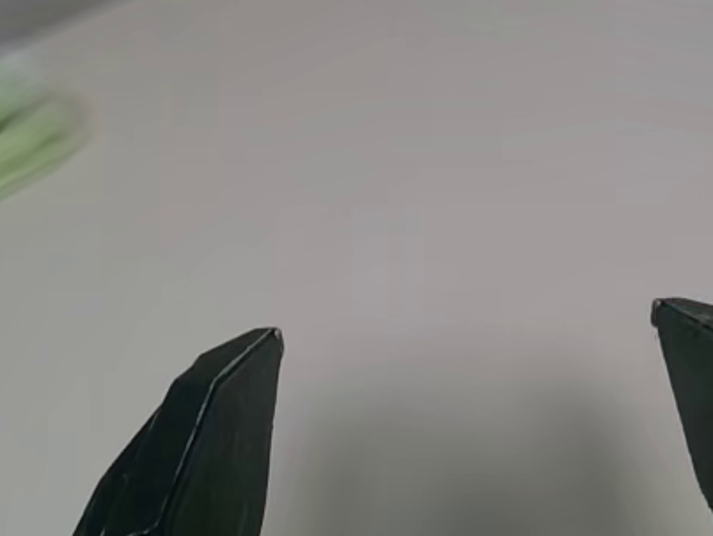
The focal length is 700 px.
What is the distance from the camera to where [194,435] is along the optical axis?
9.0 centimetres

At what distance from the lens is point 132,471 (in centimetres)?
8.4

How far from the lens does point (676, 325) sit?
4.44 inches

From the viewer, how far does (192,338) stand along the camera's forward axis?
0.869ft

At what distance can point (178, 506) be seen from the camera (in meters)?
0.080

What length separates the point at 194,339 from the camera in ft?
0.865

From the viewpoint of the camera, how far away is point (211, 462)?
92mm

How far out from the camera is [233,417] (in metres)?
0.102

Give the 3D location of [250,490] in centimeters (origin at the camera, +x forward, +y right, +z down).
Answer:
(10.5, -1.6, 3.4)

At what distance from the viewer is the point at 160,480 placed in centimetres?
8.2
